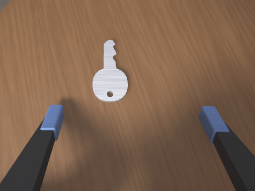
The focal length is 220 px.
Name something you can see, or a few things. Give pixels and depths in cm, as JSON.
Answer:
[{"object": "key", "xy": [109, 77], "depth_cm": 14.2}]

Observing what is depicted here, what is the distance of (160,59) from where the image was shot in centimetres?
15.1

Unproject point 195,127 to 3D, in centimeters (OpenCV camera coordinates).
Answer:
(4.1, 2.0, 14.0)

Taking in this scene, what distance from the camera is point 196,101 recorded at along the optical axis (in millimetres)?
144

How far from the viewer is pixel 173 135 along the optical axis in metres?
0.138

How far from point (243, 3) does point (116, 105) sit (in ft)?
0.404

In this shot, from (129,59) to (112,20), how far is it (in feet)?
0.109

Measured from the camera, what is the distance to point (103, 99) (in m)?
0.138

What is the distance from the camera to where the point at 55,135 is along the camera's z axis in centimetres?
11.7

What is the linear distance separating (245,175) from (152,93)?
66mm

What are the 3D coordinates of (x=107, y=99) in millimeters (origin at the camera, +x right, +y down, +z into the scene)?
(-12, 2, 138)

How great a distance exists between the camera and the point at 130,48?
0.498 ft

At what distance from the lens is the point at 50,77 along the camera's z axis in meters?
0.142

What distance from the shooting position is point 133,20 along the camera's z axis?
0.158 m

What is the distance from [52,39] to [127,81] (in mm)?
61
